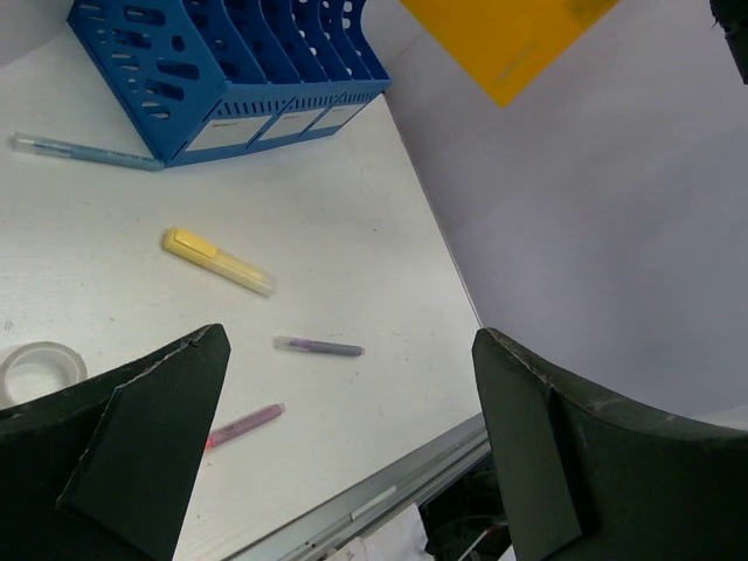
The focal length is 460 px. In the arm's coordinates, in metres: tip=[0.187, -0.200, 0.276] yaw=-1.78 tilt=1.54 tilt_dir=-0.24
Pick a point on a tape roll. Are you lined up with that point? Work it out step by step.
Tape roll: pixel (35, 368)
Spot straight below the gripper: (67, 478)
Gap right in the image ≈ -0.045 m
Gap up in the image ≈ 0.062 m
Image right, in the arm's axes = (cos(yaw), sin(yaw)) = (cos(-1.78), sin(-1.78)) = (-0.208, -0.978)
Image up, in the arm's axes = (-sin(yaw), cos(yaw)) = (0.978, -0.208)
Move = gap right × image right + gap up × image up = -0.045 × (-0.208, -0.978) + 0.062 × (0.978, -0.208) = (0.070, 0.031) m
New position = tip + move = (0.187, -0.200) + (0.070, 0.031) = (0.257, -0.169) m
Length of the move = √(0.070² + 0.031²) = 0.077 m
Lined up (within 0.02 m)? 0.077 ≥ 0.02, so no
